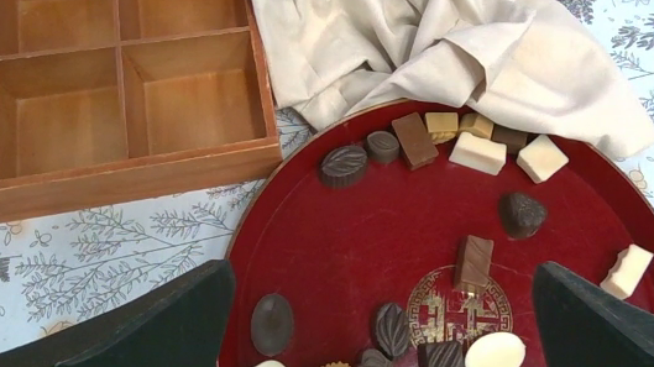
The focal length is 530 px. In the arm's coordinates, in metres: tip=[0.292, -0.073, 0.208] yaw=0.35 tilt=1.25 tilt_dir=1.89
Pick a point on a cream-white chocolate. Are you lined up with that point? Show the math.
Cream-white chocolate: at (637, 261)
Spot straight below the gripper: (356, 347)
Offset right in the image ≈ 0.184 m
Offset up in the image ≈ 0.057 m
Image right, in the arm's axes = (cos(yaw), sin(yaw)) = (cos(0.35), sin(0.35)) = (0.939, 0.343)
Image up, in the arm's axes = (-sin(yaw), cos(yaw)) = (-0.343, 0.939)
Move = offset right · image right + offset up · image up = 0.184 · (0.939, 0.343) + 0.057 · (-0.343, 0.939) = (0.153, 0.117) m
Target = tip + move = (0.292, -0.073) + (0.153, 0.117) = (0.445, 0.044) m
Length of the move = √(0.153² + 0.117²) = 0.193 m
Lined up (within 0.02 m)? 0.193 ≥ 0.02, so no
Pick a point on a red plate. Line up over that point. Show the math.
Red plate: at (350, 248)
Spot straight below the gripper: (356, 347)
Offset right in the image ≈ -0.006 m
Offset up in the image ≈ 0.063 m
Image right, in the arm's axes = (cos(yaw), sin(yaw)) = (cos(0.35), sin(0.35)) = (0.939, 0.343)
Image up, in the arm's axes = (-sin(yaw), cos(yaw)) = (-0.343, 0.939)
Move = offset right · image right + offset up · image up = -0.006 · (0.939, 0.343) + 0.063 · (-0.343, 0.939) = (-0.027, 0.057) m
Target = tip + move = (0.292, -0.073) + (-0.027, 0.057) = (0.265, -0.016) m
Length of the move = √((-0.027)² + 0.057²) = 0.063 m
Lined up already (within 0.02 m)? 0.063 ≥ 0.02, so no
